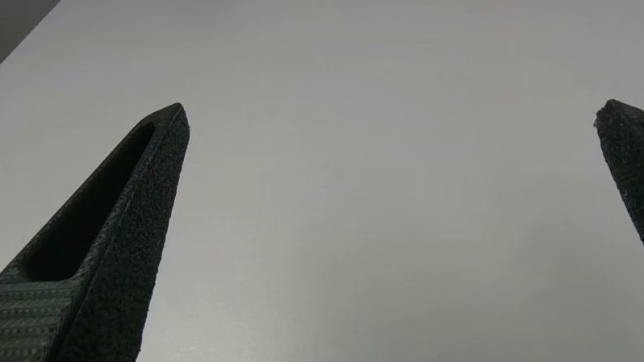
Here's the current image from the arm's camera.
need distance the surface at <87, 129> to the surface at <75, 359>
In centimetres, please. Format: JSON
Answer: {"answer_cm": 29.8}
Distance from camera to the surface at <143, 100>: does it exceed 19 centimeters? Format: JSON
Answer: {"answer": true}
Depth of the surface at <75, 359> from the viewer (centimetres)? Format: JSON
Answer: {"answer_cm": 7.4}
